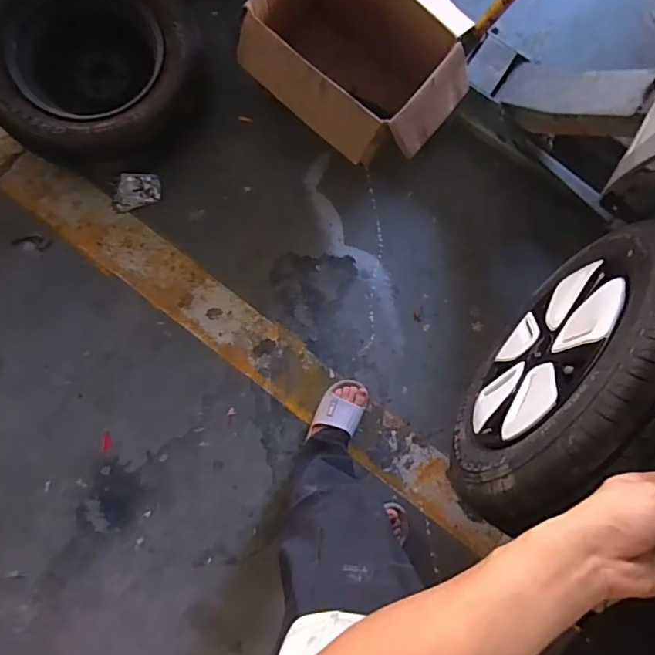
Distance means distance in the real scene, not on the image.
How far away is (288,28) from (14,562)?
4.626 feet

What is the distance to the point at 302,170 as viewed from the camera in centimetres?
124.4

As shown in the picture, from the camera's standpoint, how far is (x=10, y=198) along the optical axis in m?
1.179

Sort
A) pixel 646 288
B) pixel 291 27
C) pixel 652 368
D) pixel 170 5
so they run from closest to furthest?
pixel 652 368 → pixel 646 288 → pixel 170 5 → pixel 291 27

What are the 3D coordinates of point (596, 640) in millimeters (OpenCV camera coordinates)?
(487, 562, 910)

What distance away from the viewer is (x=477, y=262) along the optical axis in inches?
49.34

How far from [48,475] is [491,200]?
1.304 m

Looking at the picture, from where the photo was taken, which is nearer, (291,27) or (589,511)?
(589,511)

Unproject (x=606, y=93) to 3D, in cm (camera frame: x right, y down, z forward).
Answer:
(62.9, -52.8, 104.6)

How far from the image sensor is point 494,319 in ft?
4.128

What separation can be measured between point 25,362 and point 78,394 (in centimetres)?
14.3

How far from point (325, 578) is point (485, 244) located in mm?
1031

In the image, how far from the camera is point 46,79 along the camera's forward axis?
1.104 meters

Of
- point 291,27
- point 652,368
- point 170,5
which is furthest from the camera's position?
point 291,27

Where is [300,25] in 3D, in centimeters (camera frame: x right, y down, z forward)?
(-6.6, -74.7, 115.0)

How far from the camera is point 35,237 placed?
3.878ft

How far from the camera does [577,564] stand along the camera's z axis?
349 millimetres

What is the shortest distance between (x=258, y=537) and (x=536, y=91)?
1.267 metres

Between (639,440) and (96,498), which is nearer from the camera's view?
(639,440)

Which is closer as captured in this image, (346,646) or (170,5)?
(346,646)

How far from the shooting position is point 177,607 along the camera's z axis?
1.184 metres

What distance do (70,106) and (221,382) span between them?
756 millimetres

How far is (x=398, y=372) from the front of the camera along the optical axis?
4.082ft
